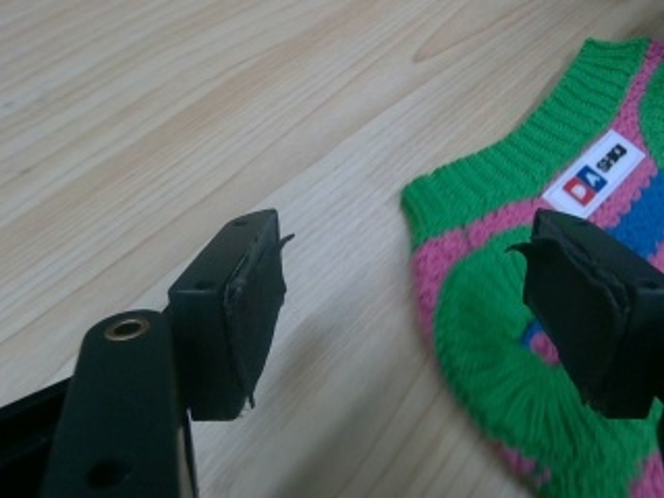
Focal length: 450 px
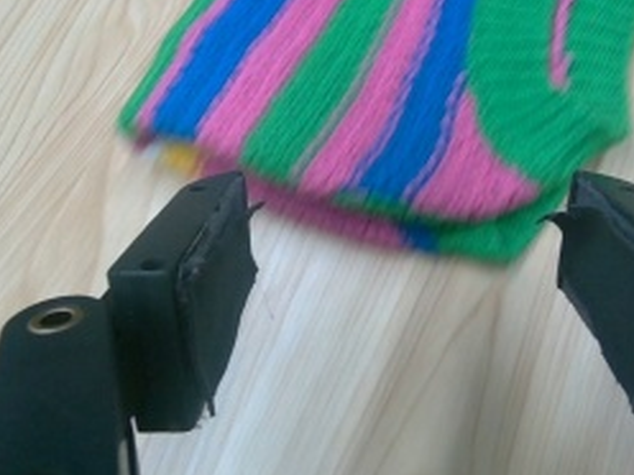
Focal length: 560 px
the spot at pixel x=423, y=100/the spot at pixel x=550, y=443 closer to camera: spot at pixel x=550, y=443
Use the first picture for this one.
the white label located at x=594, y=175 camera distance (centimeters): 13.8
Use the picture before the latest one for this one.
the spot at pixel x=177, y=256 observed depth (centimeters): 13.4
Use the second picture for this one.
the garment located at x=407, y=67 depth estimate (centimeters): 15.5
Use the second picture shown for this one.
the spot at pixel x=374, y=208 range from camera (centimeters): 14.8
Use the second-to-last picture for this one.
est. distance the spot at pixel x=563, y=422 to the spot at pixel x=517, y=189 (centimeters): 6.9
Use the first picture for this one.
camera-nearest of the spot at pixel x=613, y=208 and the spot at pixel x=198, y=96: spot at pixel x=613, y=208
